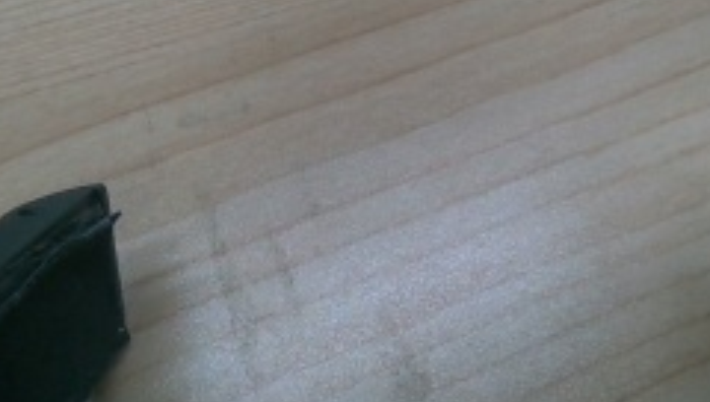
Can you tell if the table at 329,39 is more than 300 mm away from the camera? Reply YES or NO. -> NO
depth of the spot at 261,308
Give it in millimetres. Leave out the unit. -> 102
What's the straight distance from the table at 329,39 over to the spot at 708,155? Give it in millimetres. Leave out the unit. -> 71
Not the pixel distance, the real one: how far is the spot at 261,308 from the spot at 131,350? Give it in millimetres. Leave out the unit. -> 21
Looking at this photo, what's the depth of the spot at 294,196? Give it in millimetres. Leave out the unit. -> 109
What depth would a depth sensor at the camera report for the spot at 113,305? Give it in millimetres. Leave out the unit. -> 87
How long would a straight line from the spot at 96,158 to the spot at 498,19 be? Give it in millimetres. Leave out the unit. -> 78
